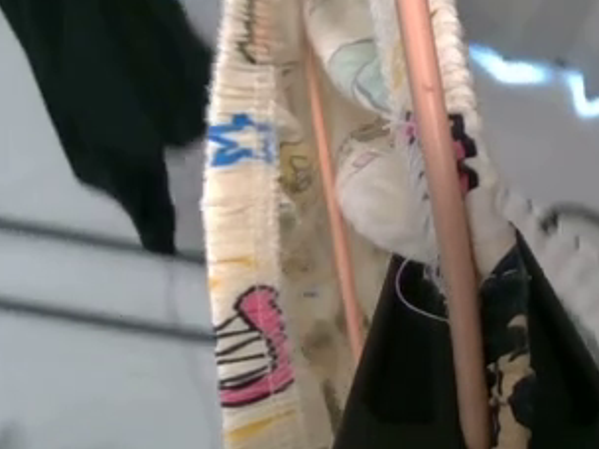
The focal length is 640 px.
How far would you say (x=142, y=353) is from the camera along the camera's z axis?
1138 millimetres

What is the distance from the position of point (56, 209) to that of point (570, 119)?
1.124 m

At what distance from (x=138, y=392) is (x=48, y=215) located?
376mm

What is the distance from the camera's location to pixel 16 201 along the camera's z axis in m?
1.251

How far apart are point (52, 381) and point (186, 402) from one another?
21.6 cm

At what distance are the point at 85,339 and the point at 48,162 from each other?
14.42 inches

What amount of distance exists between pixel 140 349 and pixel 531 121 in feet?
3.200

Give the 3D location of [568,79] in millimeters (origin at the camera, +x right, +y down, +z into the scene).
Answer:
(641, -347, 1444)

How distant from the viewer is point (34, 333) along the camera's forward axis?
3.736 ft

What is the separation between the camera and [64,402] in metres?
1.092

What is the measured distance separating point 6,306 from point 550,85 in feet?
4.034

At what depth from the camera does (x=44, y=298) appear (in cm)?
117.0

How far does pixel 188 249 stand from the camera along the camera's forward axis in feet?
4.000

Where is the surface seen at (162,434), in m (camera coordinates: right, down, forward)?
(-0.219, 0.345, 1.080)

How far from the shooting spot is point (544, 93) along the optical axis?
146.4 cm

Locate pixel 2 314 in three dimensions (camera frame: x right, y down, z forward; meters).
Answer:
(-0.489, 0.152, 1.150)

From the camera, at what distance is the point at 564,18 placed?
1283 millimetres

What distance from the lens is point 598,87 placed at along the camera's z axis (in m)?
1.419
